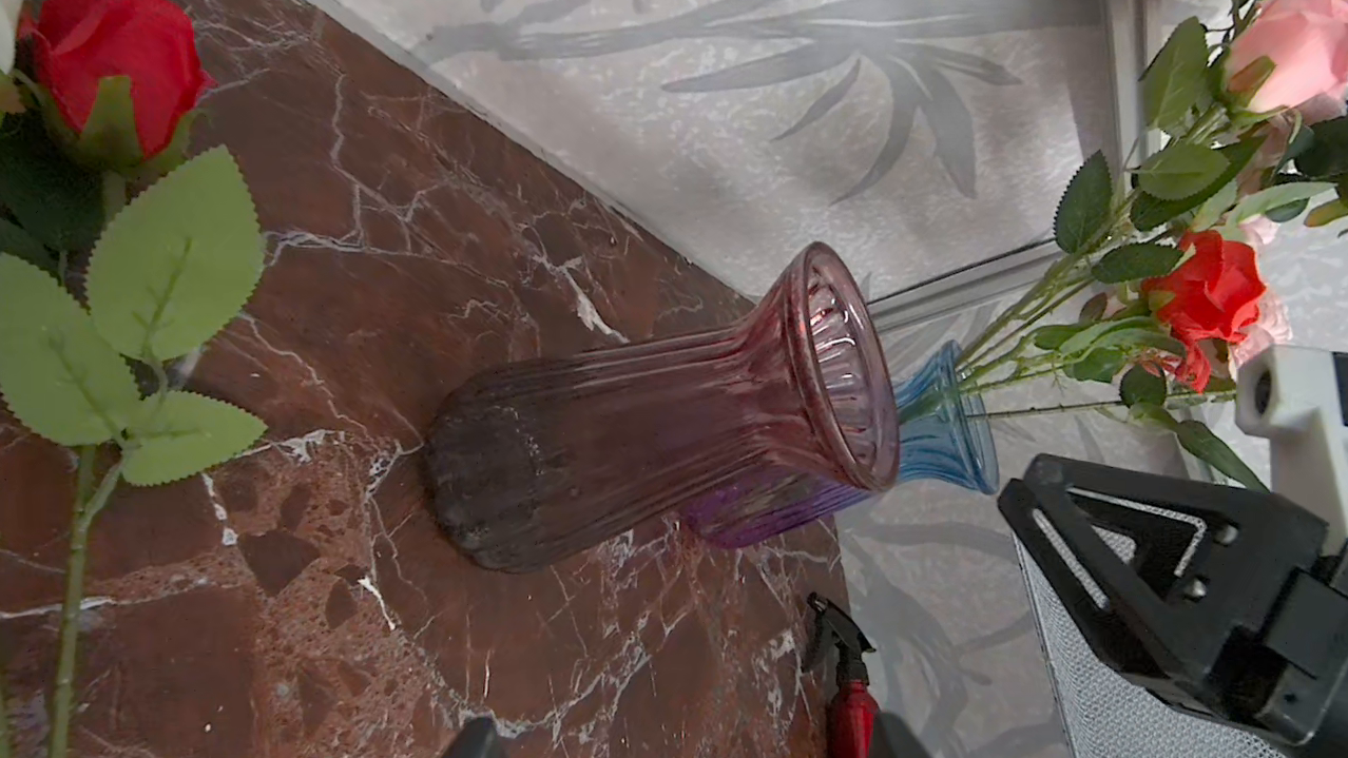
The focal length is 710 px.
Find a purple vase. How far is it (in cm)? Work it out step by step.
Pixel: (578, 445)
Opposite edges: (426, 464), (883, 358)
Size in the image = √((883 − 426)² + (464 − 358)²) = 469 px
Actual size ≈ 22.1 cm
Depth = focal length × actual size / size in the image = 710 × 22.1 / 469 = 33.5 cm
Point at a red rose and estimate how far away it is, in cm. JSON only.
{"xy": [100, 32], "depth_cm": 24.0}
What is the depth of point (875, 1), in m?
0.477
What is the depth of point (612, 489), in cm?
31.5
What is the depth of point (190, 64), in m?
0.266
